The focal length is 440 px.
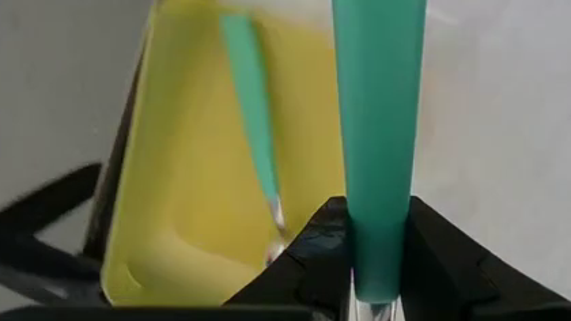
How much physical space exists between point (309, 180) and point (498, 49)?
13.6cm

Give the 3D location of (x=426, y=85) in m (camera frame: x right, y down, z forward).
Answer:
(0.081, -0.044, 0.246)

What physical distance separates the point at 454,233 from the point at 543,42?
19.5cm

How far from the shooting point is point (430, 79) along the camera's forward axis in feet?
0.80

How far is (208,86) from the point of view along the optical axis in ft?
0.89

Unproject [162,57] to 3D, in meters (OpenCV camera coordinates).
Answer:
(-0.058, -0.049, 0.216)

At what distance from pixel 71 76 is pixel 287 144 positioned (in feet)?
3.81

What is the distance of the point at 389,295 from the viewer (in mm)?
97

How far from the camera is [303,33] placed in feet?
0.82

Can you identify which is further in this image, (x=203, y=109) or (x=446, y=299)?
(x=203, y=109)

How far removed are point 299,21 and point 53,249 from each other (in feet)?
0.75

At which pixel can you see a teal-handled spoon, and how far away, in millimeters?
(377, 59), 75 millimeters

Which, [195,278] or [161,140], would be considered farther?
[195,278]

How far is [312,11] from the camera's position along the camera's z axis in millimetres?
246

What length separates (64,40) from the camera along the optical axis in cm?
122.2

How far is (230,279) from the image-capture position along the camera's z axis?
11.73 inches

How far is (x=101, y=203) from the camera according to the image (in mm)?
307

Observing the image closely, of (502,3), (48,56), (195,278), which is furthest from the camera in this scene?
(48,56)
